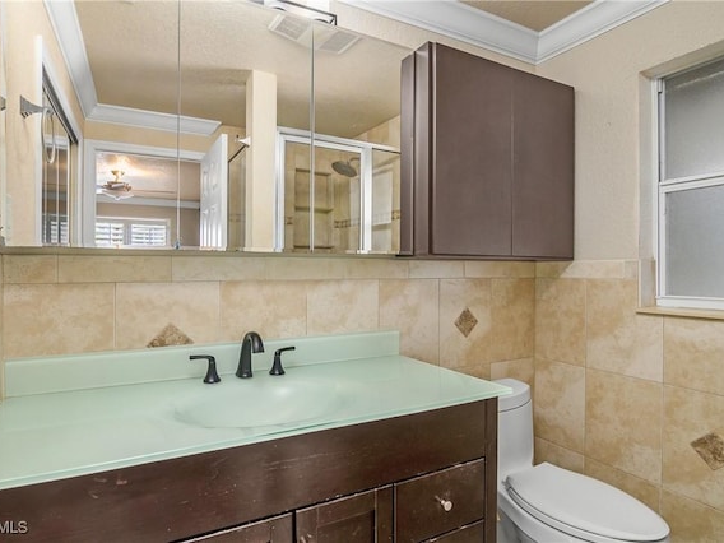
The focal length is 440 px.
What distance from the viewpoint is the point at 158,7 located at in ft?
3.92

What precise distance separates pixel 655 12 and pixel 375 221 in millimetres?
1340

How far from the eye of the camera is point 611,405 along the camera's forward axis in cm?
186

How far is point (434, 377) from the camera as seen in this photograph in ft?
4.62

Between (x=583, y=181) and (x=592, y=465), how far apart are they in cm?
122

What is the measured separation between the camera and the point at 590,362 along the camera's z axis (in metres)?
1.94

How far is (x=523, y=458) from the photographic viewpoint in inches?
71.0

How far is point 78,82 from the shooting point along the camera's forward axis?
113cm

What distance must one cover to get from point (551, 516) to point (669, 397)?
0.67m

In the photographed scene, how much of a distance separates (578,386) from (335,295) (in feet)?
3.87

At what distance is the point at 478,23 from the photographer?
193 centimetres

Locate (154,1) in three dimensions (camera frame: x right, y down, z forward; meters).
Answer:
(-0.57, -0.74, 1.19)

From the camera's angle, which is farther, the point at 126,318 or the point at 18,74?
the point at 126,318

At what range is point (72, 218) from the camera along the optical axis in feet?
3.70

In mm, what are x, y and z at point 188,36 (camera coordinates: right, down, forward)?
(-497, -670, 1242)

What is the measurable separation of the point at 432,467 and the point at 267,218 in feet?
2.82

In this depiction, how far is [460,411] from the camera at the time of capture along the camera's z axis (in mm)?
1236

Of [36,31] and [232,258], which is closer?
[36,31]

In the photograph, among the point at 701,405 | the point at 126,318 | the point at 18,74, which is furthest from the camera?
the point at 701,405

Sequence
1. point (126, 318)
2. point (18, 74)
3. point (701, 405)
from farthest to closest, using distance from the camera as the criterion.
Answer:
point (701, 405) → point (126, 318) → point (18, 74)

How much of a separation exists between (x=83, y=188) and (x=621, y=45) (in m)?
2.04

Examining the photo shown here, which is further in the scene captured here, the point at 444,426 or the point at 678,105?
the point at 678,105

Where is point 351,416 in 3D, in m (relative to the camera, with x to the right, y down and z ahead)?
(-0.03, 0.34, 1.04)
